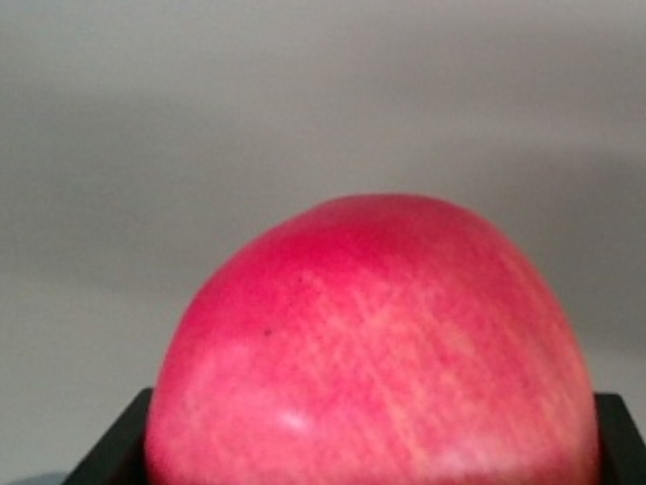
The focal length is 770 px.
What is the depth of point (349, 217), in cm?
13.4
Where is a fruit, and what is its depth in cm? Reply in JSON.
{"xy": [375, 440], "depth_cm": 10.9}
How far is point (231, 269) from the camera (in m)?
0.132
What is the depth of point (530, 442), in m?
0.115
